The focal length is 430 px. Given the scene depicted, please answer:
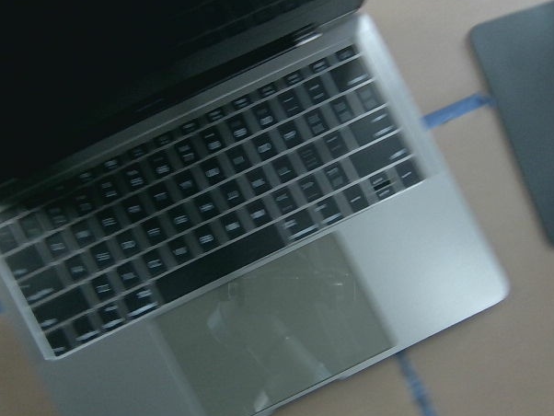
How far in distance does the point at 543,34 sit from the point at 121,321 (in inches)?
13.46

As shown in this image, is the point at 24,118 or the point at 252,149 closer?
the point at 24,118

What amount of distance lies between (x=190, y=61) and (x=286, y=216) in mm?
110

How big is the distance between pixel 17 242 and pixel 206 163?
0.443 ft

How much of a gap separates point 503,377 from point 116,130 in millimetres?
305

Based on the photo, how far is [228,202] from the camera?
278 mm

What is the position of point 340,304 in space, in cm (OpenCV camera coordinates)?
(4.2, 6.3, 28.0)

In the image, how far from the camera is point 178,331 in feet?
0.92

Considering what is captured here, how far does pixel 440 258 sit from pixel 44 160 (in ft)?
0.87

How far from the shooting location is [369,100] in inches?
11.11

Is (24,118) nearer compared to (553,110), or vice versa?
(24,118)

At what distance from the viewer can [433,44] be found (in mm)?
290

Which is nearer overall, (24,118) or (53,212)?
(24,118)

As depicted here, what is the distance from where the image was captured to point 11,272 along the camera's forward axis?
0.28 meters

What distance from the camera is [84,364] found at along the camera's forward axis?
281 millimetres

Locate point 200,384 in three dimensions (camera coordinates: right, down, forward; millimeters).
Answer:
(-51, 116, 280)

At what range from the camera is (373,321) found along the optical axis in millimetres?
281

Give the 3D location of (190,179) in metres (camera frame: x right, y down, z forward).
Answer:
(-0.056, -0.018, 0.278)

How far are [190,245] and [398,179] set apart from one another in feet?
0.47

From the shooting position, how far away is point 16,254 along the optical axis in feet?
0.92

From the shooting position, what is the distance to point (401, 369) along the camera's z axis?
0.28 meters
